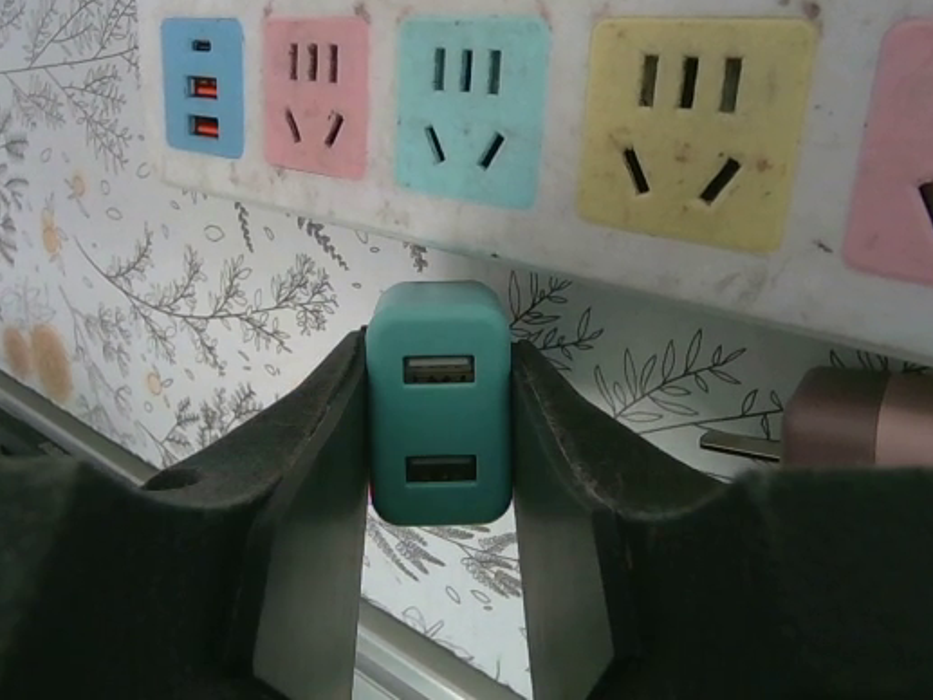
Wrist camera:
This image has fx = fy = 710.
Plotting raw top-origin pixel (x, y) centers on a standard y-up chart, which point sits nearer the chart's top, the white power strip at column 502, row 96 or the teal plug at column 437, row 334? The teal plug.
If the image were displayed upside down on a monitor, which of the teal plug at column 437, row 334 or the white power strip at column 502, row 96 would a viewer see further down the screen? The white power strip.
